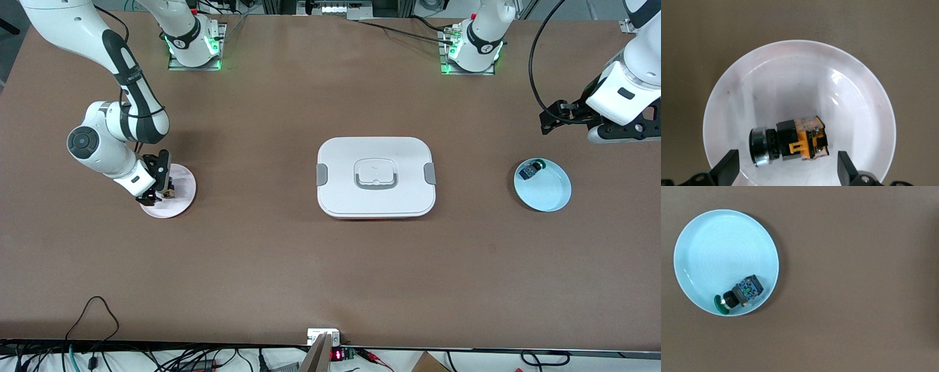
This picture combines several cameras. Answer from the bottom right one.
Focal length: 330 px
> What distance is the plate located at [718, 253] from the camera at?
a) 58.5cm
b) 28.9cm
a
> The component located at [740, 292] — depth?
a) 99.8cm
b) 31.2cm
c) 178.4cm
d) 55.8cm
d
> Quick check: width of the plate located at [718, 253]?
a) 18.9cm
b) 27.4cm
a
